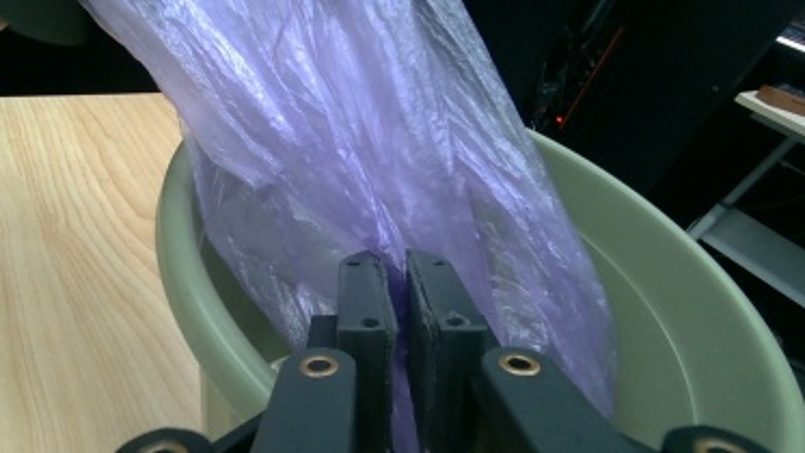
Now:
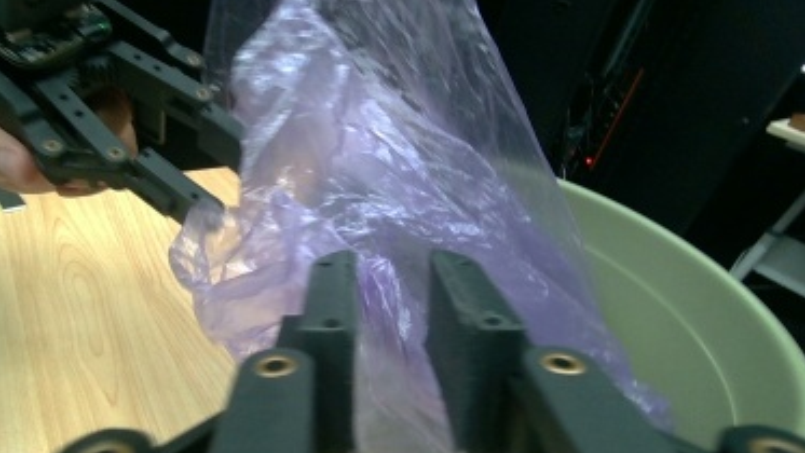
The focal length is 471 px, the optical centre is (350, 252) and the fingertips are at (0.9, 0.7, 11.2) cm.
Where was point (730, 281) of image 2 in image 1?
[703, 258]
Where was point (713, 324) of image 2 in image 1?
[678, 306]
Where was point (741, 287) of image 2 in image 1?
[716, 267]
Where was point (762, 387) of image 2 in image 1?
[727, 384]
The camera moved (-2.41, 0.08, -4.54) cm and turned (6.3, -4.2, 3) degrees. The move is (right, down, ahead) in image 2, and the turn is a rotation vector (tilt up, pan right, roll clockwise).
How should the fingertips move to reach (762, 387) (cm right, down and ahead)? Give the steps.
Match in image 1: (727, 384)
Lens distortion: small
Without the rotation = (727, 384) rotated by (-6.3, 4.2, -3) degrees = (812, 430)
Shift in x = 812 - 762 = 50 px
Pixels from centre = 812 - 350 = 462 px
Depth = (focal length * move right - pixels from centre * move ahead) / shift = (471 * (-2.41) - 462 * (-4.54)) / 50 = (-1135.11 - (-2097.48)) / 50 = 962.37 / 50 = 19.2 cm
Right of the camera: about 17.0 cm
Down from the camera: about 5.6 cm
From the fingertips = (right, down, depth) - fingertips = (17.0, 5.6, 19.2) - (0.9, 0.7, 11.2) = (16.1, 4.9, 8.0) cm
Is that point where the fingertips would close? no
